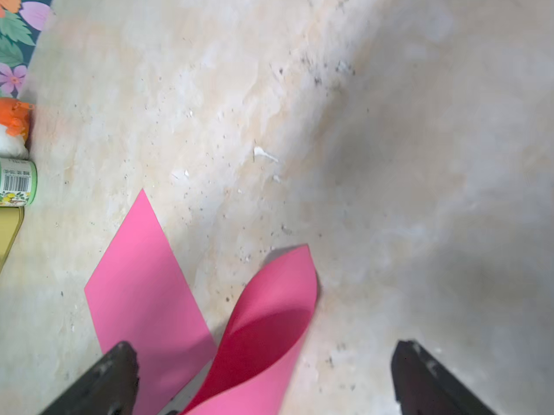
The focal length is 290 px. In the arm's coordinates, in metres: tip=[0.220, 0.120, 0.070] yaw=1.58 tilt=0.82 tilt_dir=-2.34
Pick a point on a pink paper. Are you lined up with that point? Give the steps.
Pink paper: at (141, 303)
Going straight down, the gripper lands at: (339, 308)
Error right in the picture: about -0.176 m
Error up in the picture: about -0.027 m
Picture right, in the arm's axes = (cos(yaw), sin(yaw)) = (cos(1.58), sin(1.58)) = (-0.009, 1.000)
Picture up, in the arm's axes = (-sin(yaw), cos(yaw)) = (-1.000, -0.009)
Move = error right * picture right + error up * picture up = -0.176 * (-0.009, 1.000) + (-0.027) * (-1.000, -0.009) = (0.029, -0.176) m
Target = tip + move = (0.220, 0.120) + (0.029, -0.176) = (0.249, -0.056) m
Distance to move = sqrt(0.029^2 + (-0.176)^2) = 0.178 m
Lined up (within 0.02 m)? 0.178 >= 0.02, so no
